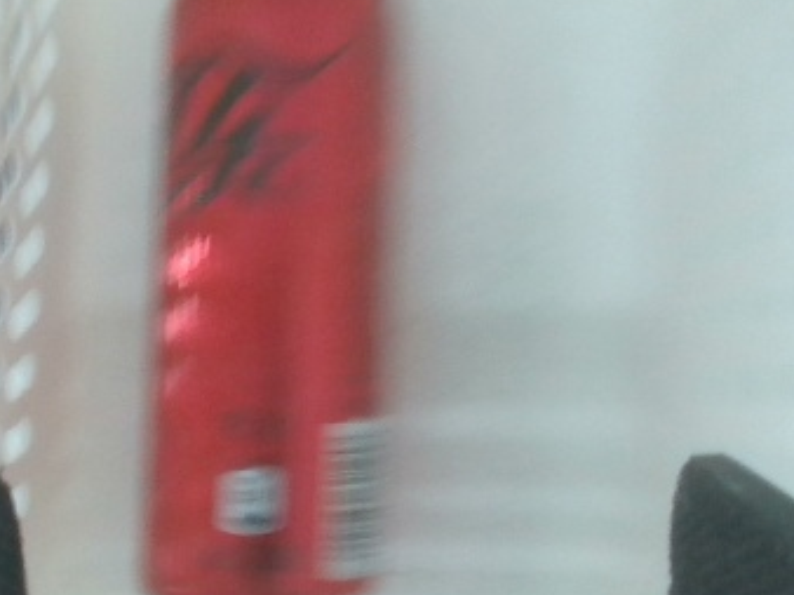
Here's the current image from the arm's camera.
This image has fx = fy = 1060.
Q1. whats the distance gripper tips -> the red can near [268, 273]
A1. 9.5 cm away.

